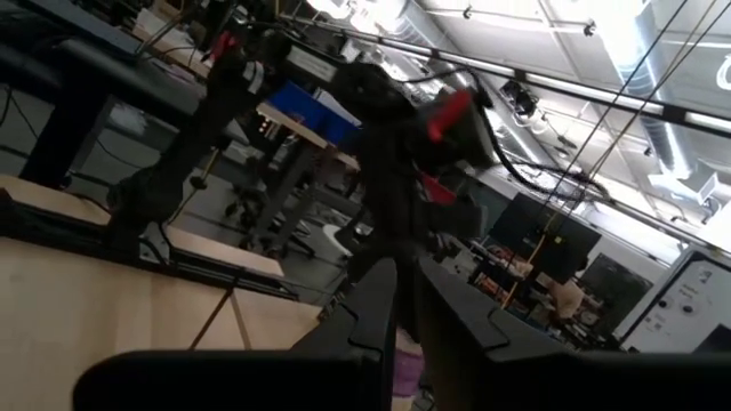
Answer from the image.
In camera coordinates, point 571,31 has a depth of 3408 millimetres.
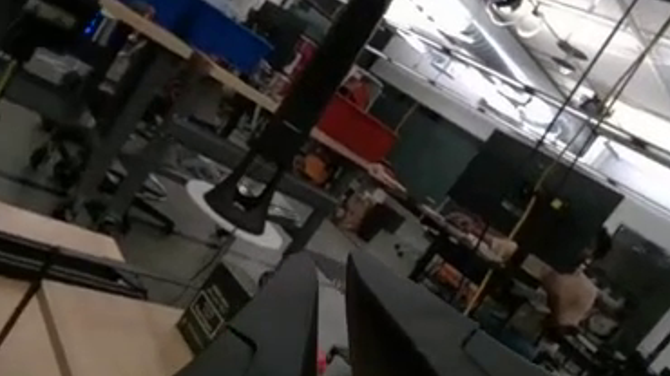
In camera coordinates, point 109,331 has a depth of 479 millimetres.
